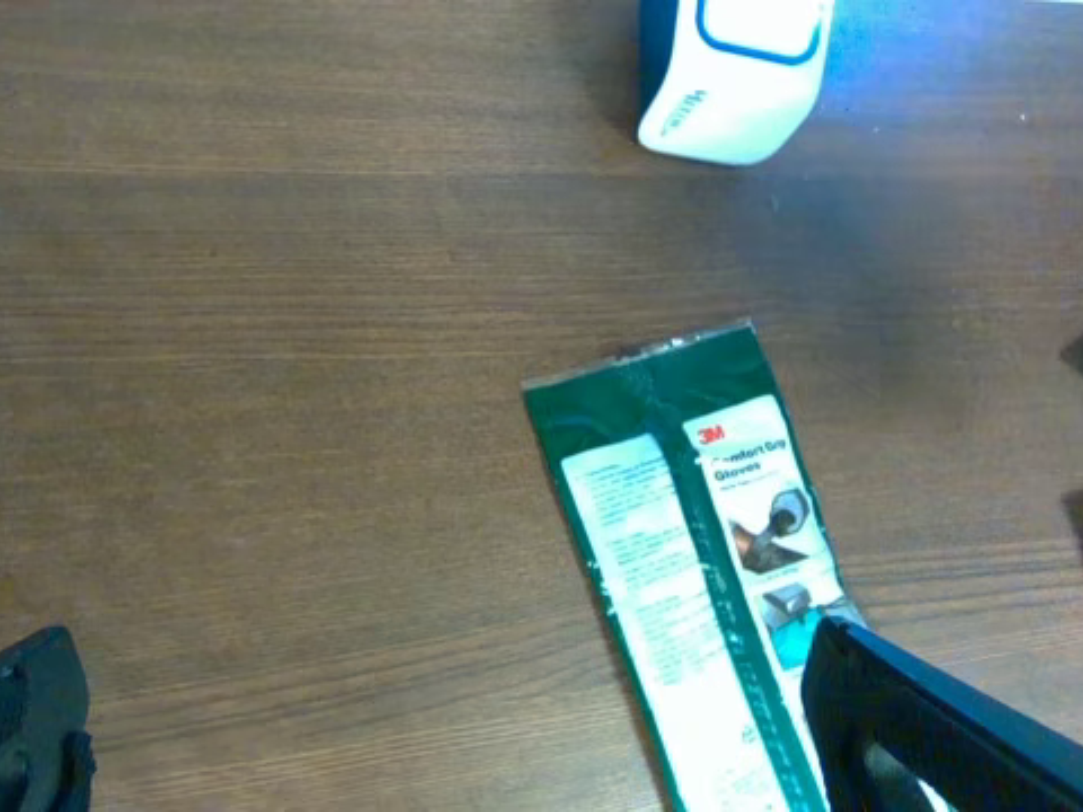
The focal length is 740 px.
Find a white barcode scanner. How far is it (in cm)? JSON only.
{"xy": [734, 53], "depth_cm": 38.3}
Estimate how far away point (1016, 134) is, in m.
0.512
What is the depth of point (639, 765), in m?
0.349
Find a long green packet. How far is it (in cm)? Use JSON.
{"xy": [664, 429], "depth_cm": 38.1}
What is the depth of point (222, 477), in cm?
33.9
